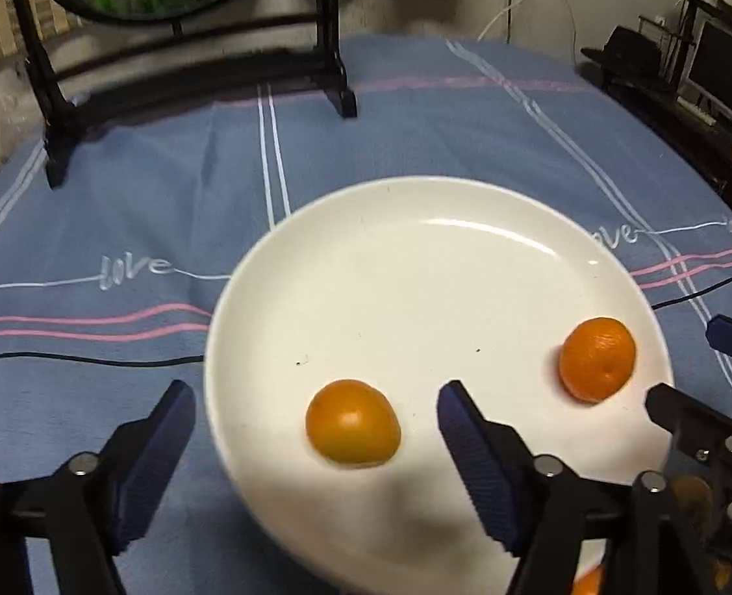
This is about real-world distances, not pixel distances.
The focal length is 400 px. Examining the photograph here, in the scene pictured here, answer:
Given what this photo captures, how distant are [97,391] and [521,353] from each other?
0.25m

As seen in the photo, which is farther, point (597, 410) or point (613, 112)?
point (613, 112)

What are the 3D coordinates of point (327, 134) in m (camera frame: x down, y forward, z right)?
(-0.166, 0.382, -0.037)

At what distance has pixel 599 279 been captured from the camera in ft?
0.77

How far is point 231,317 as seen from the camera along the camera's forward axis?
0.639 ft

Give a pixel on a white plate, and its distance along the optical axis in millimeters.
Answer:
(412, 258), 256 millimeters

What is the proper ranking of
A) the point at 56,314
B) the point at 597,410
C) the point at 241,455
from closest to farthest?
1. the point at 241,455
2. the point at 597,410
3. the point at 56,314

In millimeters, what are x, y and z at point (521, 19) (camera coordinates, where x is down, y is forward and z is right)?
(-848, 957, 519)

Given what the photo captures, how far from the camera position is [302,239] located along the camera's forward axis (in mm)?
239

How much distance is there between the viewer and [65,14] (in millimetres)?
614

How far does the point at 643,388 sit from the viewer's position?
18.8cm

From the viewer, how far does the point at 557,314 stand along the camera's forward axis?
23.5 centimetres

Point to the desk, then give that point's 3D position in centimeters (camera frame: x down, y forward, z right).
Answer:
(68, 258), at (-2.9, 25.2, -23.5)

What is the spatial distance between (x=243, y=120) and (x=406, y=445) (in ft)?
1.21

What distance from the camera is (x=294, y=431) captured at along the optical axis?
18.5 centimetres

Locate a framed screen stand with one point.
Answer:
[185,56]

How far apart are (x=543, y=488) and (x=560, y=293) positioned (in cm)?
19.9

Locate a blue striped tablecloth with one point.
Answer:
[120, 232]

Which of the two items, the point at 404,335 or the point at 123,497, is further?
the point at 404,335

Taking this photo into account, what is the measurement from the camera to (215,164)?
33.0cm

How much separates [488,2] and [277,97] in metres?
0.92
